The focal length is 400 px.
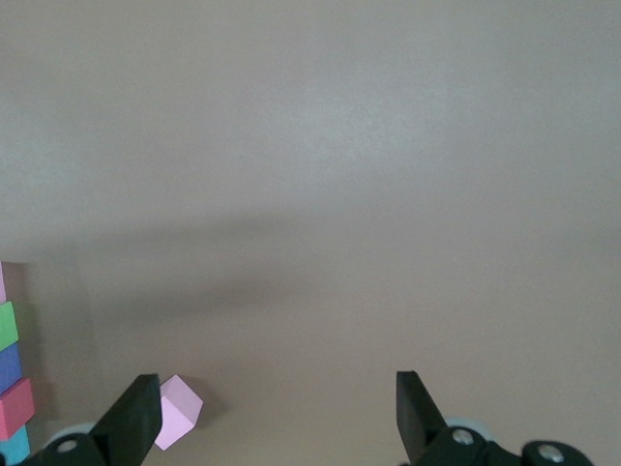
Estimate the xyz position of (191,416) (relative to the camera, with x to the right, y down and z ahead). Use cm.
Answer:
(-16.8, 26.0, 56.3)

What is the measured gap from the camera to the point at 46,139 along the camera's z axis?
1.779 feet

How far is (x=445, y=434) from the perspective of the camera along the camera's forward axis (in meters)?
0.108

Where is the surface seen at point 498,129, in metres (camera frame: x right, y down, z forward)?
(0.265, -0.146, 0.564)

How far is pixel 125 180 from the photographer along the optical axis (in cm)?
55.6

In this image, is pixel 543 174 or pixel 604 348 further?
pixel 604 348

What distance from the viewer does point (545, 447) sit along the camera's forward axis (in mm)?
99

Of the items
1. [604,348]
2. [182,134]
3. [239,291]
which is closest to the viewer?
[182,134]

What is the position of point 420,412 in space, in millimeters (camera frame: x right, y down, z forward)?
(33, 54, 120)

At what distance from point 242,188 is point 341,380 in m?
0.328

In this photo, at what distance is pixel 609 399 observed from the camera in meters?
0.642

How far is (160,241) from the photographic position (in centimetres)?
57.2

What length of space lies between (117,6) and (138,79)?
94 millimetres

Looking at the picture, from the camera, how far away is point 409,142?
56.3 cm

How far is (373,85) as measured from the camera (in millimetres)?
548

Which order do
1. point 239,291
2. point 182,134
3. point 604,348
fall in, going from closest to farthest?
point 182,134 < point 239,291 < point 604,348

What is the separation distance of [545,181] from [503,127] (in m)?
0.102

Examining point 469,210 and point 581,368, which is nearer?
point 469,210

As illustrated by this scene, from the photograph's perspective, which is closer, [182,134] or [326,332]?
[182,134]

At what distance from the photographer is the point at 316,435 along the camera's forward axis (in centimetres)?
63.3

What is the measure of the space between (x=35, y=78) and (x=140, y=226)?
0.238 m

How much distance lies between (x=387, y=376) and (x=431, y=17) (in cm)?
52.2

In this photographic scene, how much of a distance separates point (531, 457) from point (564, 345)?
64.0cm
